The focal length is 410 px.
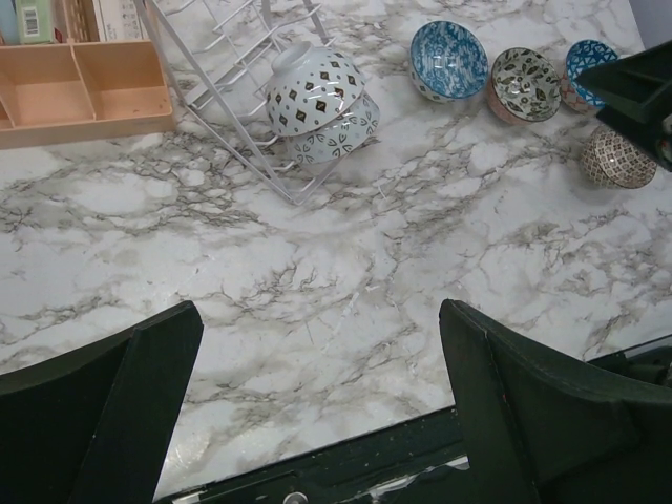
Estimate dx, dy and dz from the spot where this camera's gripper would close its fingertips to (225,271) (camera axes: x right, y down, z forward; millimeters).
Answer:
(-133, -2, 355)

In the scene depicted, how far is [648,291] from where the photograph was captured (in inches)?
25.75

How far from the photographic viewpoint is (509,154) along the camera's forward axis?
631mm

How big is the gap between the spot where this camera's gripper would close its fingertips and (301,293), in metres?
0.38

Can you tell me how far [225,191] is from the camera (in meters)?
0.52

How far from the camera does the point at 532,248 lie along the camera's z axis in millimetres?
614

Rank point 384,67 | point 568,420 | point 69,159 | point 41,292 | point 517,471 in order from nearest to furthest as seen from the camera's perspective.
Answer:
1. point 568,420
2. point 517,471
3. point 41,292
4. point 69,159
5. point 384,67

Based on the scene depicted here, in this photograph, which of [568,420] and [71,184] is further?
[71,184]

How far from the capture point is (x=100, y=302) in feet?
1.53

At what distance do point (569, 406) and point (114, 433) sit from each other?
0.311 ft

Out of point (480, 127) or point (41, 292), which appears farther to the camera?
point (480, 127)

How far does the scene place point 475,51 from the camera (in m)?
0.59

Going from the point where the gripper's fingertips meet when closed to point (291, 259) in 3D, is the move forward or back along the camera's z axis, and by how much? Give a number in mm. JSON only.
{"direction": "forward", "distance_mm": 377}

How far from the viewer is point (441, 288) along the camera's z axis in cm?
56.9

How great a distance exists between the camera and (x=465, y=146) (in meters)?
0.61

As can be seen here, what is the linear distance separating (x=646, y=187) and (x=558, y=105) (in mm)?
241

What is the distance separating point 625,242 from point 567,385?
2.379ft

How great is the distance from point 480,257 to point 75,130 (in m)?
0.54

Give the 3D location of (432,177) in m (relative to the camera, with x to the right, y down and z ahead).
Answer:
(0.133, -0.115, 0.592)

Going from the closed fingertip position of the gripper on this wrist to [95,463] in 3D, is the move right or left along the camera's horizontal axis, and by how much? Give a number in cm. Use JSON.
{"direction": "left", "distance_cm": 4.5}

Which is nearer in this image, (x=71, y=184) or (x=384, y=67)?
(x=71, y=184)

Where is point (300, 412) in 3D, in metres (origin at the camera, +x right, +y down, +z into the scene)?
(-0.047, 0.188, 0.499)

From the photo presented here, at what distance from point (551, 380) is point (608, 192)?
2.382 feet

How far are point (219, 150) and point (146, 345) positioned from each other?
1.502ft

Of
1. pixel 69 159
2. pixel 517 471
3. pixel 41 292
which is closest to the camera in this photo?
pixel 517 471

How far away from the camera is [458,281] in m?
0.58

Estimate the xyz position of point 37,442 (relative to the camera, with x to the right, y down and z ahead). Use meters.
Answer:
(-0.053, 0.032, 0.071)
